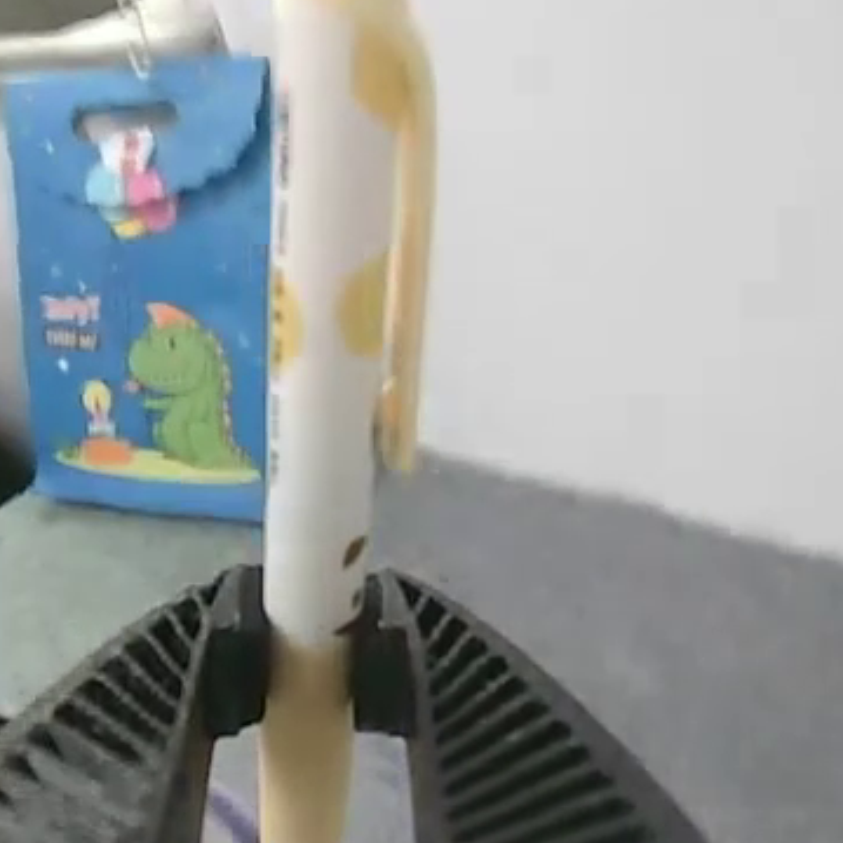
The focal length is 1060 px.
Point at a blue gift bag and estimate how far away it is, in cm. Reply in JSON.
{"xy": [142, 301], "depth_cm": 69.5}
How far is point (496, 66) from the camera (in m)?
0.56
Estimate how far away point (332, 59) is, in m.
0.10
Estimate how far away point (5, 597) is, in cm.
63.8
